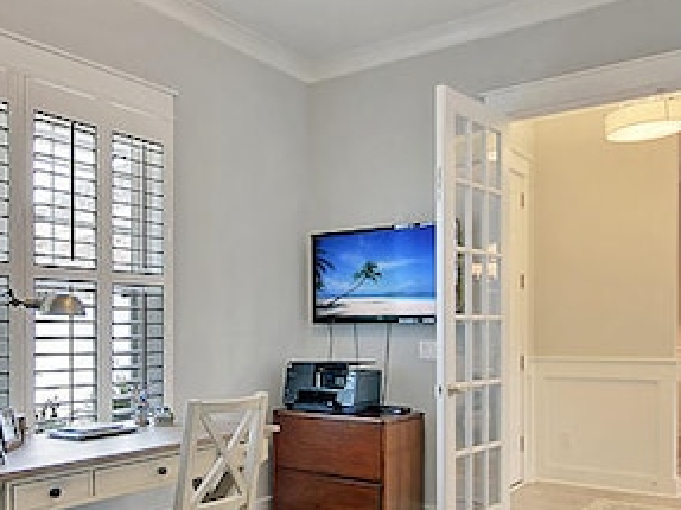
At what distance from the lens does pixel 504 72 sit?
14.3ft

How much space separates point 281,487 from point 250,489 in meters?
1.59

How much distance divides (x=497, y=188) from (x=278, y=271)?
1329 millimetres

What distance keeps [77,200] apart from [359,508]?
7.06 ft

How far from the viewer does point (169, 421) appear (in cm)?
329

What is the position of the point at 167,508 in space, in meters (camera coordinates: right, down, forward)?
(-0.89, 1.31, 3.67)

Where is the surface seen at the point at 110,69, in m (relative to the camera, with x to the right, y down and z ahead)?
(-1.08, -0.86, 3.48)

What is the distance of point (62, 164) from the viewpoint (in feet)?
10.5

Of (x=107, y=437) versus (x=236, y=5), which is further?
(x=236, y=5)

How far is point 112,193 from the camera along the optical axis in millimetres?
3452

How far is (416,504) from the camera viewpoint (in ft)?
13.8

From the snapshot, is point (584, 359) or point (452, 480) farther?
point (584, 359)

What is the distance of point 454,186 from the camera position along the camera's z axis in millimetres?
3770

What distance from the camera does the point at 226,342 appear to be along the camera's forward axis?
4124mm

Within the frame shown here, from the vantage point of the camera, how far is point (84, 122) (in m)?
3.32

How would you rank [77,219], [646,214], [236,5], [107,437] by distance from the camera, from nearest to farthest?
[107,437], [77,219], [236,5], [646,214]

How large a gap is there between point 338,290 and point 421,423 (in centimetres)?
95

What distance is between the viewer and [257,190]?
4469mm

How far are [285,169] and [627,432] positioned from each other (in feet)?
10.4

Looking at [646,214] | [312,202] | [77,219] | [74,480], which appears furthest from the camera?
[646,214]

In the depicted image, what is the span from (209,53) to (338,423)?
84.0 inches

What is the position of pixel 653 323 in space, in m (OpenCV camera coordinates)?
(2.17, 0.52, 5.71)
